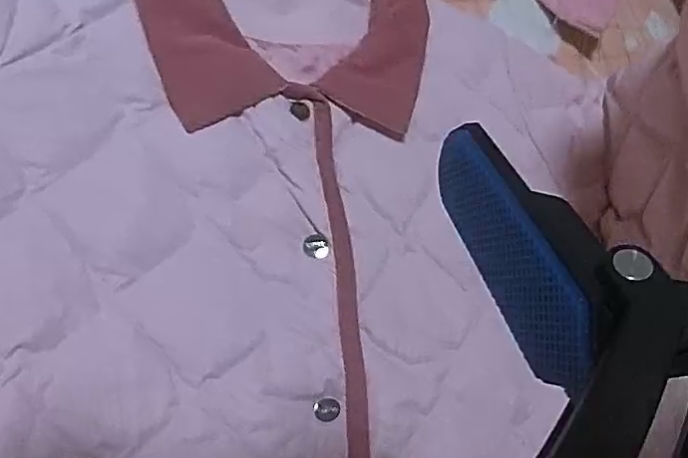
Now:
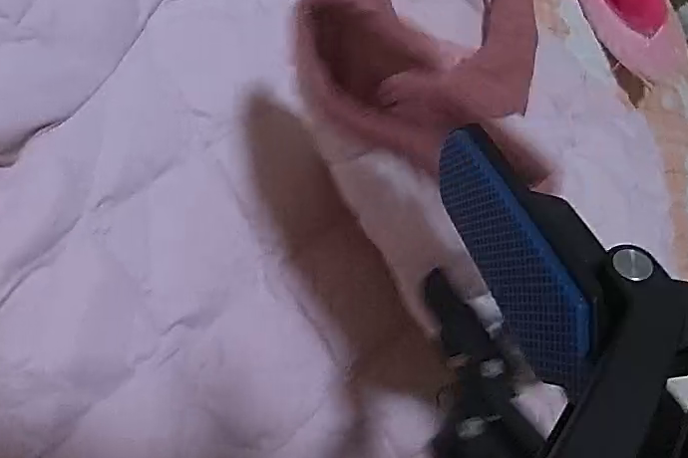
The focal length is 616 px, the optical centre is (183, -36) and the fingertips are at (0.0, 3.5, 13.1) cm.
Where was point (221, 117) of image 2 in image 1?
[52, 165]
